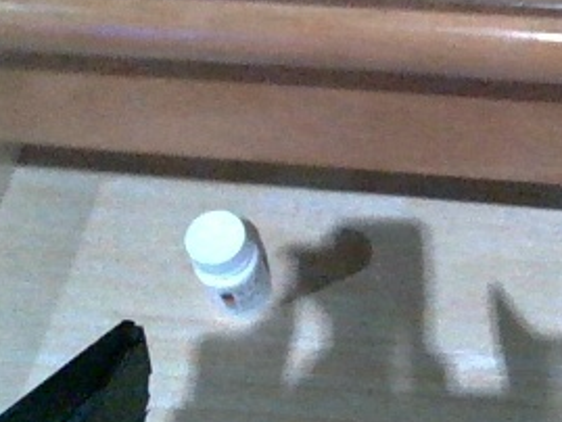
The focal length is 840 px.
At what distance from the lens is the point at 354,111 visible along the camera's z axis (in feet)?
0.932

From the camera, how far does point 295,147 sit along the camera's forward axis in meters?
0.313

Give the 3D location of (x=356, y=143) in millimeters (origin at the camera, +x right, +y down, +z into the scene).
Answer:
(27, -25, 301)

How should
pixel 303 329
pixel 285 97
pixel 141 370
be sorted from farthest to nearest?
pixel 303 329, pixel 285 97, pixel 141 370

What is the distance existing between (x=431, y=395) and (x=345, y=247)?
0.295 feet

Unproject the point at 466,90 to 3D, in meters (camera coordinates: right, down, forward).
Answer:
(0.059, -0.039, 0.260)

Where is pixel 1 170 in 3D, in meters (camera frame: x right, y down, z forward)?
(-0.151, -0.023, 0.483)

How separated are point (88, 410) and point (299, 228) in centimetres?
35.5

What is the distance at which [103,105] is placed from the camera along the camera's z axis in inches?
12.41

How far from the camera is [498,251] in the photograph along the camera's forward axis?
1.349ft

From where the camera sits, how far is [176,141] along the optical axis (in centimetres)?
32.7

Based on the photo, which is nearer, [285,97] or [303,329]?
[285,97]

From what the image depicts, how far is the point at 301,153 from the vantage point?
31.5cm

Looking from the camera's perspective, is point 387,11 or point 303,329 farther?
point 303,329

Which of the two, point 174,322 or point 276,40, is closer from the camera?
point 276,40

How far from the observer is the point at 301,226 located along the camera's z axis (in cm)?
44.3

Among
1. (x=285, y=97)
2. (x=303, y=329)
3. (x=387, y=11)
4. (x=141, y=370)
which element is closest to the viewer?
(x=141, y=370)

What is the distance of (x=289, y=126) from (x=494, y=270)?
0.159m

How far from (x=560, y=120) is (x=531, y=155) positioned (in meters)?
0.024

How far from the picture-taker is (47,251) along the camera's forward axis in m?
0.465

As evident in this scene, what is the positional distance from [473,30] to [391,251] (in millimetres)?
210

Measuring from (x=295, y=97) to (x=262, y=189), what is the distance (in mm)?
177

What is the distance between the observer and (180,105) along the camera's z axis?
304 millimetres
